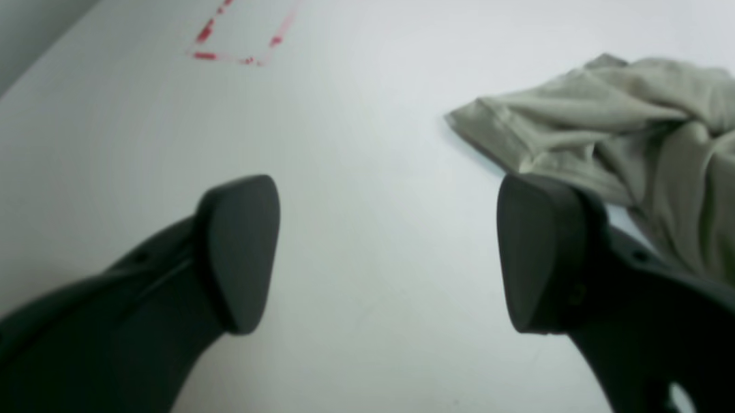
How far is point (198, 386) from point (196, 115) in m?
0.217

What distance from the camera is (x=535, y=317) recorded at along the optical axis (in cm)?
7.7

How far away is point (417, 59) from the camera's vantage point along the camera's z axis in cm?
34.1

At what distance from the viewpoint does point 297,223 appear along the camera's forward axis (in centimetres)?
24.7

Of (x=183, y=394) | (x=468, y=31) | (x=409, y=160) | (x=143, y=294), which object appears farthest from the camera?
(x=468, y=31)

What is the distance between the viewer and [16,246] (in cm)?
26.0

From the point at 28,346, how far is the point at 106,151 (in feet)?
0.999

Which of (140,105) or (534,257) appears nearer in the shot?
(534,257)

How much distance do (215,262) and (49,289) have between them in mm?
231

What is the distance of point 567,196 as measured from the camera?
0.236 ft

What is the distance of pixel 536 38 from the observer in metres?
0.344

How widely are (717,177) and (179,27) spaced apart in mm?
471

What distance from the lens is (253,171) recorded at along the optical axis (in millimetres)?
278

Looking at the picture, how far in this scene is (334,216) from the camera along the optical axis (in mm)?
247

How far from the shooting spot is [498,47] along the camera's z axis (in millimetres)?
341

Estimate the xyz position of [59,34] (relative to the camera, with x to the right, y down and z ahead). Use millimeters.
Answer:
(-326, -183, 424)

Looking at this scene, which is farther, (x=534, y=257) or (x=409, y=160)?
(x=409, y=160)

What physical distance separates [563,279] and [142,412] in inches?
3.22

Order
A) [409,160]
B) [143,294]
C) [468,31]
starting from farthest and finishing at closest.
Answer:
[468,31] → [409,160] → [143,294]

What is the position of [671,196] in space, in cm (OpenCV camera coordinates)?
(17.3, -0.6, 19.6)

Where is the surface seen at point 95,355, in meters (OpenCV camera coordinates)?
(-0.042, 0.023, 0.060)

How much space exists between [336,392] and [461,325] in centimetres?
7.3
